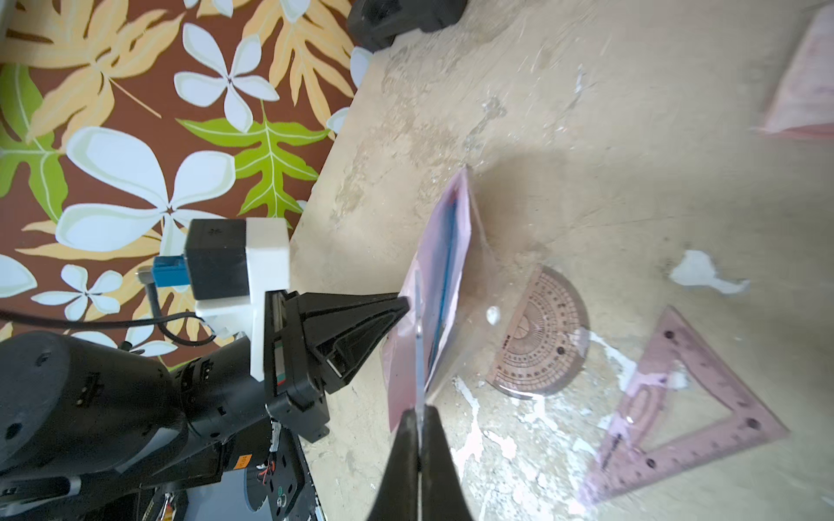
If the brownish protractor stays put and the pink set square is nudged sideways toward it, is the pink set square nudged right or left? left
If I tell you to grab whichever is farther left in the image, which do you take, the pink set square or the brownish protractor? the brownish protractor
